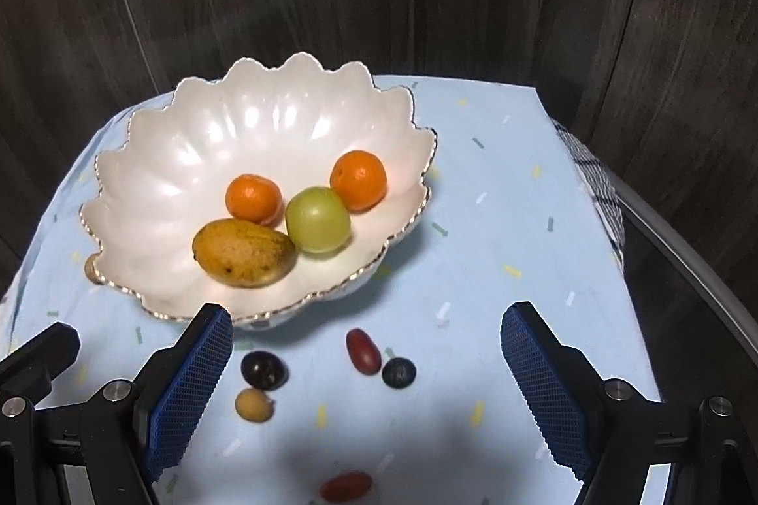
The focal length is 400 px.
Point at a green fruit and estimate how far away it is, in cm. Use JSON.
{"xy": [318, 219], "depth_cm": 27.2}
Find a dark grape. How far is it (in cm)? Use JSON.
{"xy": [263, 369], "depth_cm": 22.6}
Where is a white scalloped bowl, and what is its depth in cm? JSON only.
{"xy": [177, 164], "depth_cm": 36.0}
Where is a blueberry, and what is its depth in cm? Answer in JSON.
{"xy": [399, 373], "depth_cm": 23.2}
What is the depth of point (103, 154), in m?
0.297
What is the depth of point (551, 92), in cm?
45.1
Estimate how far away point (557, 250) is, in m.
0.291
